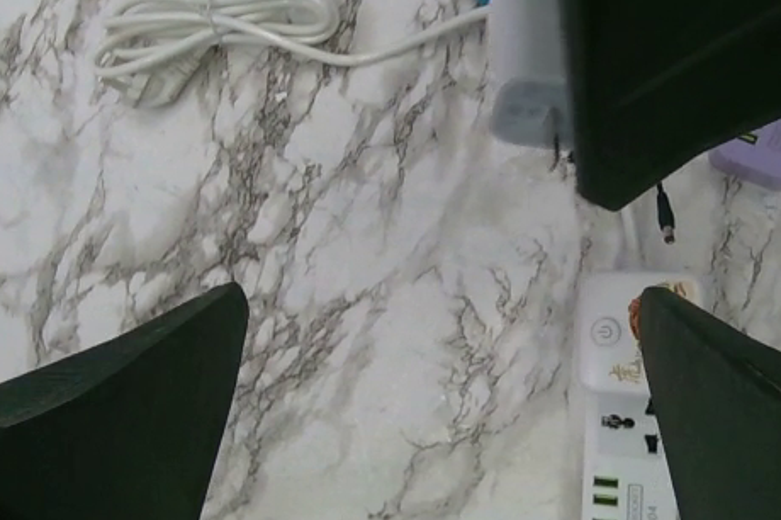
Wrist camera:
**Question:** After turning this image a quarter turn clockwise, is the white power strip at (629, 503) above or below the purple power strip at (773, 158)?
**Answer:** Above.

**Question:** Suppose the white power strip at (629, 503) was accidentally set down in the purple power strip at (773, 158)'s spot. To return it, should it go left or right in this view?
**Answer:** Left.

